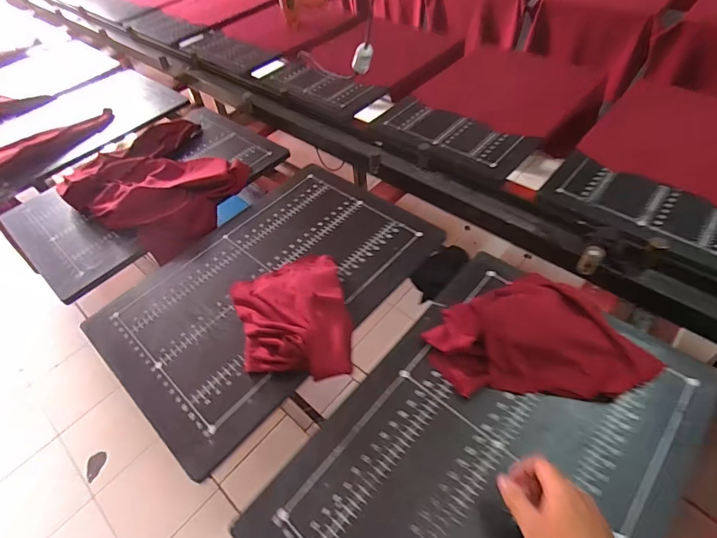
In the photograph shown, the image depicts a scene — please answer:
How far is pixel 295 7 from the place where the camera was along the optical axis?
64.10 inches

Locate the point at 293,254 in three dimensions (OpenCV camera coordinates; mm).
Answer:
(-131, -29, 803)

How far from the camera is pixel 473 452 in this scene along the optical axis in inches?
21.15

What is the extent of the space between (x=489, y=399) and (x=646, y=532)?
0.737 ft

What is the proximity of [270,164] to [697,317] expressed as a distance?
933mm

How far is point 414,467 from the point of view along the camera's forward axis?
0.534 meters

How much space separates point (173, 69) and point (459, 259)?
1.312 metres

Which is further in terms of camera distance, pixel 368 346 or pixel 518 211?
pixel 518 211

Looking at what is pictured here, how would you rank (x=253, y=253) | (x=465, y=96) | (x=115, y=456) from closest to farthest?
(x=253, y=253) < (x=115, y=456) < (x=465, y=96)

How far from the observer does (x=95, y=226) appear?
0.902 meters

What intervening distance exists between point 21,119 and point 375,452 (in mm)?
1697

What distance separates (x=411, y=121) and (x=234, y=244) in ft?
1.949

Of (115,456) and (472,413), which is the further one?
(115,456)

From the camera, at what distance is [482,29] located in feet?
6.392

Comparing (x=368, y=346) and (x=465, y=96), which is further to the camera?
(x=465, y=96)

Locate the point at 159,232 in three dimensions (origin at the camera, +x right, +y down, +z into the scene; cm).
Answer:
(-45.3, -8.3, 91.2)

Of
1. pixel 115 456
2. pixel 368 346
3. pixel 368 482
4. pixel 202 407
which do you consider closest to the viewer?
pixel 368 482

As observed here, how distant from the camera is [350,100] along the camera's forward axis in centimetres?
117.5

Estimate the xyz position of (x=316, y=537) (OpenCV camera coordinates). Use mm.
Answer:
(-52, 333, 495)

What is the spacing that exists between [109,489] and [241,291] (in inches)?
51.66

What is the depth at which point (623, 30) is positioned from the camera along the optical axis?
5.034 feet

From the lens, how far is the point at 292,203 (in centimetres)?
91.1

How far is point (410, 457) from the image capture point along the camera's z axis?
0.543m
